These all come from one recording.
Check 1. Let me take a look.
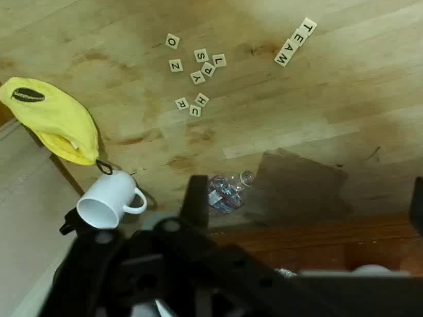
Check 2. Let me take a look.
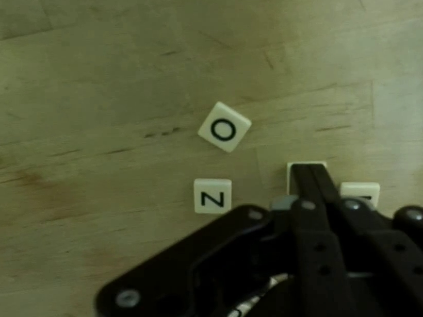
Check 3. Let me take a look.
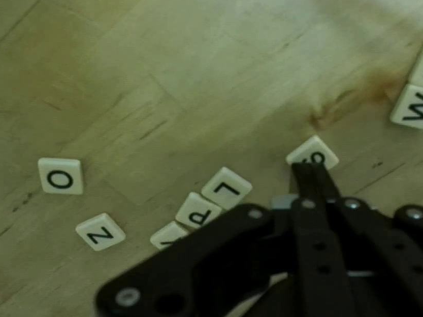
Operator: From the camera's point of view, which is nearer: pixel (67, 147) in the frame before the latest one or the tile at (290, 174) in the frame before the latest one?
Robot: It looks like the tile at (290, 174) in the frame before the latest one is nearer.
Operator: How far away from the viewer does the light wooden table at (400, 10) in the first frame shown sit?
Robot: 45.3 cm or so.
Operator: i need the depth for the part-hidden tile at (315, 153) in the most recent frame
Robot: Roughly 17.9 cm.
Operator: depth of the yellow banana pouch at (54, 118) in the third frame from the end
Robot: I'd say 68.5 cm.
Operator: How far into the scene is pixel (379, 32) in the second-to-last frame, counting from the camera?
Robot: Looks like 15.1 cm.
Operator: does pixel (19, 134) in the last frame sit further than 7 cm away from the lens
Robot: Yes.
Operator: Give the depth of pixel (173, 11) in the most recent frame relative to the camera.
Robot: 14.6 cm, roughly.
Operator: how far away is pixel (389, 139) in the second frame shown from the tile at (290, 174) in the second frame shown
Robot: It's about 5.1 cm.
